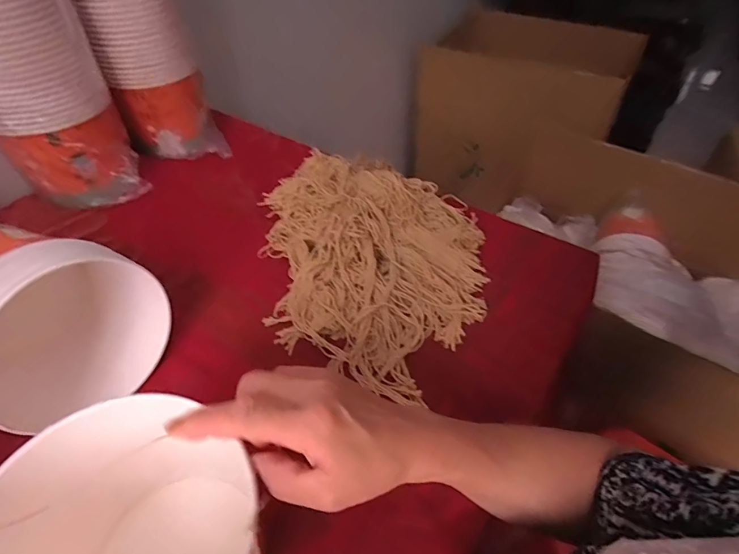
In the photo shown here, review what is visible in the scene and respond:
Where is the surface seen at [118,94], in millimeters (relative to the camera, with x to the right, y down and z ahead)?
(-387, -281, 655)

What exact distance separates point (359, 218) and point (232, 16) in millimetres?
568

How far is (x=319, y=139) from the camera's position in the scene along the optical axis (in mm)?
860

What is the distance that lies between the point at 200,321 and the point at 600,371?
636mm

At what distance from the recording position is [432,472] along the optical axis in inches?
11.02

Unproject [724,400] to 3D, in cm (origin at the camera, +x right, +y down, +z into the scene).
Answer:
(52.9, 18.4, 63.3)

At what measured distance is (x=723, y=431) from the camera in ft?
2.176

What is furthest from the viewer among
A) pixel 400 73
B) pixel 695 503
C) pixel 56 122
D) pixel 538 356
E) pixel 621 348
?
pixel 400 73

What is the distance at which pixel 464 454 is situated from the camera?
0.294 metres

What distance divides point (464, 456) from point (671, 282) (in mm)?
650

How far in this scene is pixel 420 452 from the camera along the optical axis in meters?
0.276

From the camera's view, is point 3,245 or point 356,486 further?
point 3,245

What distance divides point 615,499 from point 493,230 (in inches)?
14.56

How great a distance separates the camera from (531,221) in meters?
1.129

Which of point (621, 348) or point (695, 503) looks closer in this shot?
point (695, 503)

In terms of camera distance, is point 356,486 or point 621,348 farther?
point 621,348

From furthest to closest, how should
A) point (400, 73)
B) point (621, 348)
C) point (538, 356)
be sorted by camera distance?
point (400, 73) > point (621, 348) > point (538, 356)

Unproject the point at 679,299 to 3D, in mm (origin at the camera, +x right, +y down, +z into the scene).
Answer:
(536, 39, 733)

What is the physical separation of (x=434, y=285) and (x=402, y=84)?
1268 mm

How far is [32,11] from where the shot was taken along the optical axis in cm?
49.4

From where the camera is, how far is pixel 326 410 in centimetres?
24.8

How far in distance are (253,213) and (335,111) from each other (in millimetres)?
281

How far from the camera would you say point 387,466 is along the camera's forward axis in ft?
0.859
